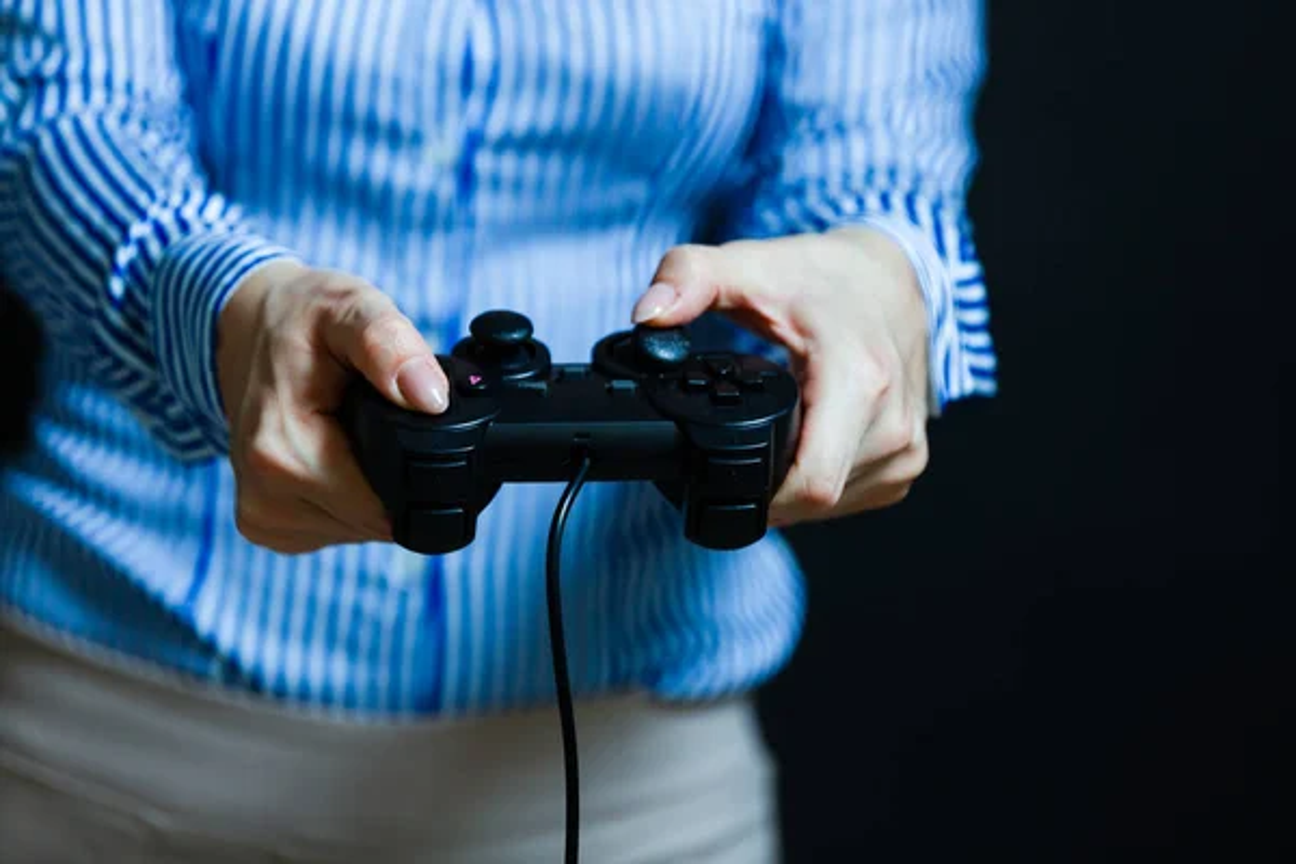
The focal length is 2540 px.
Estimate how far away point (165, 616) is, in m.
1.089
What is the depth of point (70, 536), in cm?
111.5
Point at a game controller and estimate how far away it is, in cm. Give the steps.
Location: (577, 422)
Edges: (353, 439), (789, 422)
Size in the image = √((789 − 353)² + (439 − 422)²) = 436 px
Physical size ≈ 15.2 cm
Distance from the camera = focal length × physical size ÷ size in the image = 2540 × 15.2 ÷ 436 = 88.6 cm
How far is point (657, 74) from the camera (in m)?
1.050
